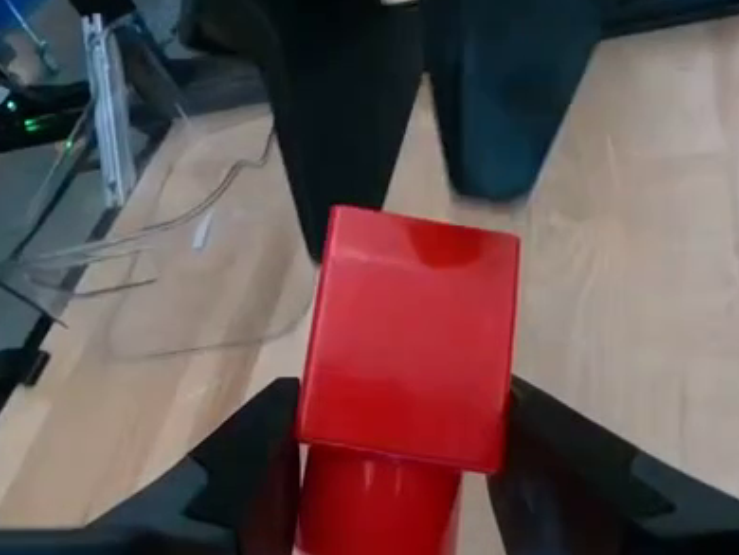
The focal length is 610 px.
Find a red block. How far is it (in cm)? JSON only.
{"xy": [410, 353], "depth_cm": 9.2}
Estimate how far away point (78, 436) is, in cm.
36.2
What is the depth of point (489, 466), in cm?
8.9
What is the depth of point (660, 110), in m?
0.35
